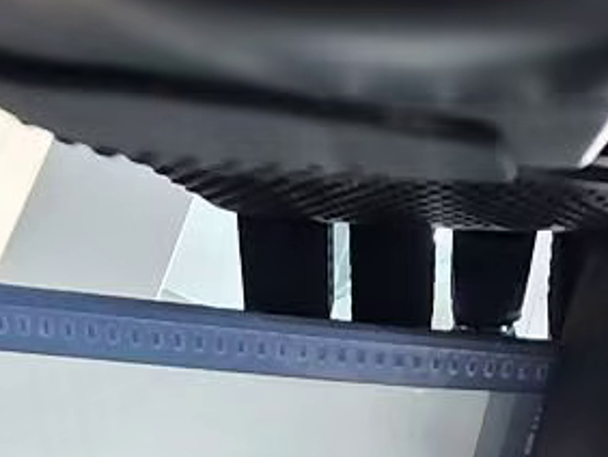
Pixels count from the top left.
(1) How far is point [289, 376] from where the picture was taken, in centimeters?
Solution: 7.4 centimeters
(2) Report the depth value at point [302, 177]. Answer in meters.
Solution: 0.078 meters
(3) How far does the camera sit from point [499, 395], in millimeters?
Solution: 72 millimeters
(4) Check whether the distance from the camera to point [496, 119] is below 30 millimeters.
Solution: nope
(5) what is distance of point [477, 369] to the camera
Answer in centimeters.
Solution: 7.2 centimeters
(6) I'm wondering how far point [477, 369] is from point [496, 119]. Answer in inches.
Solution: 1.3 inches
